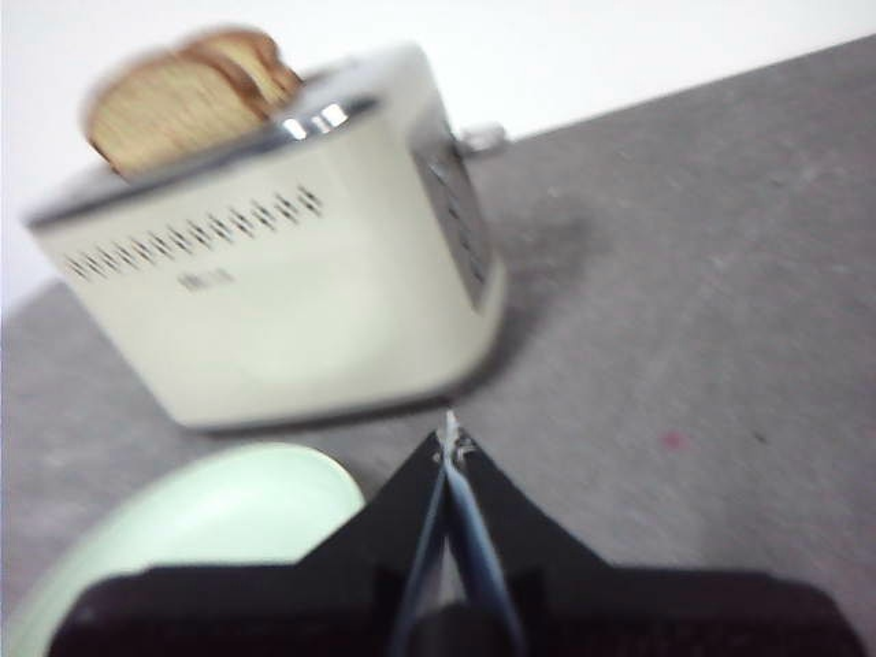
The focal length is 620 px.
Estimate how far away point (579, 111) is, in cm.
71.7
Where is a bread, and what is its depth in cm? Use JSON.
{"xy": [164, 110], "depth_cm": 32.5}
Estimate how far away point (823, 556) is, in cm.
22.7
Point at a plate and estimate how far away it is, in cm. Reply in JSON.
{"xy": [192, 534], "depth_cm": 35.4}
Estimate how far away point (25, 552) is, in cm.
40.3
